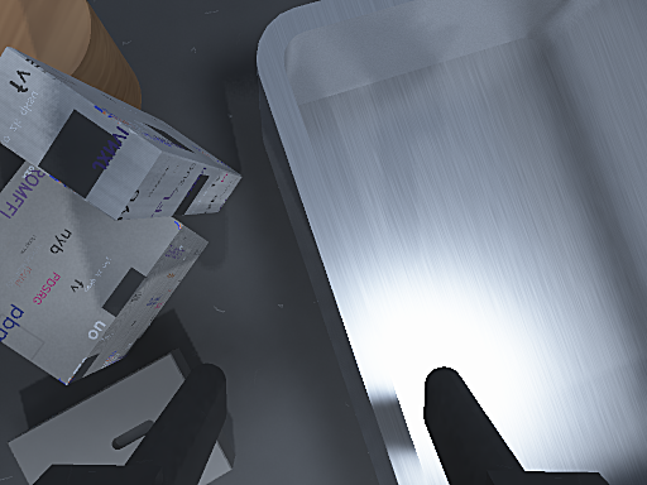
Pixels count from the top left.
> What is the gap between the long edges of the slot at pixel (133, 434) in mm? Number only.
5
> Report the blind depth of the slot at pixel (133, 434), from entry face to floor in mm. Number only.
5
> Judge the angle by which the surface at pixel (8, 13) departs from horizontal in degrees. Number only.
0
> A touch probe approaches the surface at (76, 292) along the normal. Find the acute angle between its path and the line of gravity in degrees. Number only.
0
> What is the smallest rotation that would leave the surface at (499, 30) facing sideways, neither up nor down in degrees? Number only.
0
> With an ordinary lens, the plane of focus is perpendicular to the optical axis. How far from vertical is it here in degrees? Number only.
83
